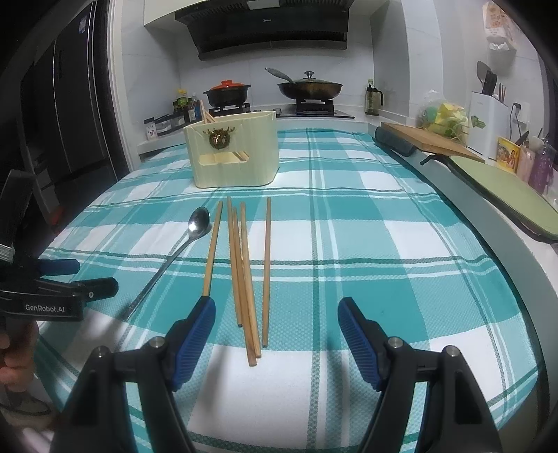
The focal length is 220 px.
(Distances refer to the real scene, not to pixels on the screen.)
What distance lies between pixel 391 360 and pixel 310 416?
0.256 feet

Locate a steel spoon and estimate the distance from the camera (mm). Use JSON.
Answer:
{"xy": [195, 227], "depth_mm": 264}

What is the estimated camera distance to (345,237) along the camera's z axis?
0.796 ft

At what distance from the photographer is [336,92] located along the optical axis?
80.6 cm

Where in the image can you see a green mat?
(506, 199)

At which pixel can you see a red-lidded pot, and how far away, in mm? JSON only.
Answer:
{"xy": [227, 92], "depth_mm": 840}

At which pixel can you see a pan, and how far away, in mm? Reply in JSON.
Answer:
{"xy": [309, 89], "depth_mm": 769}

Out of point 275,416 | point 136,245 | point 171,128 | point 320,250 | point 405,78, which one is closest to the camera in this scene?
point 275,416

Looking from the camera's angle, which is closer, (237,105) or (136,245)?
(136,245)

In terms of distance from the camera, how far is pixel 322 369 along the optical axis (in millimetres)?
128

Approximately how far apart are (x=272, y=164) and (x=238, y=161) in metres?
0.065

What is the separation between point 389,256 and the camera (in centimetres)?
21.0

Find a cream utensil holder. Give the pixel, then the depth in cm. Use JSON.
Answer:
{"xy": [234, 153], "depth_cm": 34.0}

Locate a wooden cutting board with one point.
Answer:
[432,139]

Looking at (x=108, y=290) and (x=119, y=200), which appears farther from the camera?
(x=119, y=200)

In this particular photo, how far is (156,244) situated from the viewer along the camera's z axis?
260 millimetres

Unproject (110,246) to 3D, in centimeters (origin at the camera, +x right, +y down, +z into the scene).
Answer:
(-26.0, 0.8, 26.6)

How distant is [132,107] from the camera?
2.260 feet

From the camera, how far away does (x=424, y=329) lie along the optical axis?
137 mm

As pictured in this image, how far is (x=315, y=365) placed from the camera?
132mm

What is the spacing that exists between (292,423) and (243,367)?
0.055 m

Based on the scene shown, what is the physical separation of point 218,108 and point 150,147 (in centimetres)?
39.8

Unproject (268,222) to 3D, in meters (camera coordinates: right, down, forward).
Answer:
(-0.009, -0.024, 0.278)
